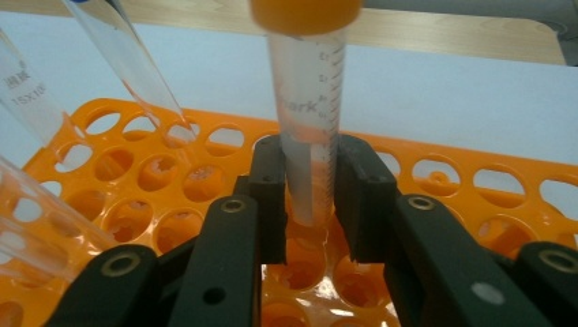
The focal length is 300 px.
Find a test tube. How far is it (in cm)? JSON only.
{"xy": [101, 17], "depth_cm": 9.3}
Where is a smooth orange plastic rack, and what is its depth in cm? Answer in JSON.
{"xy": [143, 191], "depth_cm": 12.2}
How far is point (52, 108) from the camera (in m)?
0.116
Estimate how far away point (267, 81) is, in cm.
23.3
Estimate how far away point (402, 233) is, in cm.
6.7
